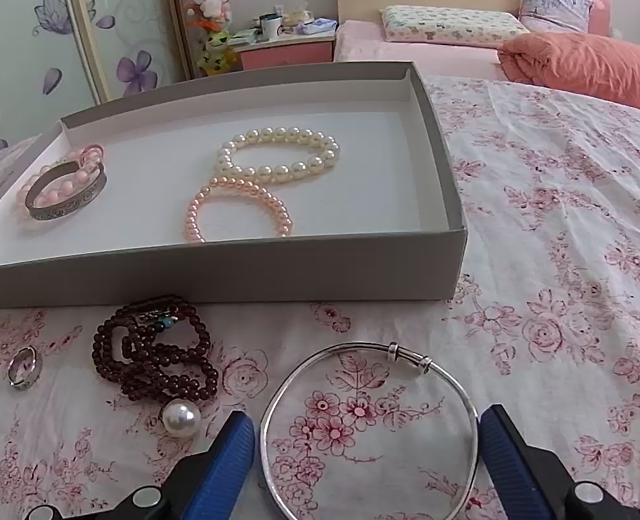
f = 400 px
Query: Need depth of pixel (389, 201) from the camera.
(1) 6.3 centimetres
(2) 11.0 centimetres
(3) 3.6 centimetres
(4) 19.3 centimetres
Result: (4)
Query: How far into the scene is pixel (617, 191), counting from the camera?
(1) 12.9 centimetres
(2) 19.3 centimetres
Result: (2)
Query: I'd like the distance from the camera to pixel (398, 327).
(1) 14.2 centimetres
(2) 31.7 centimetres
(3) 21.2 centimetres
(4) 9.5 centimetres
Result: (1)
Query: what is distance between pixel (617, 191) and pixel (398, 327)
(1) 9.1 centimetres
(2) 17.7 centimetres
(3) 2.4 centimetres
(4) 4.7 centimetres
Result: (2)
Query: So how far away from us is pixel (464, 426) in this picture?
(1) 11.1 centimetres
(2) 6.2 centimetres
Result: (1)
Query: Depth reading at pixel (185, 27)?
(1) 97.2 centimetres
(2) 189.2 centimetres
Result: (2)
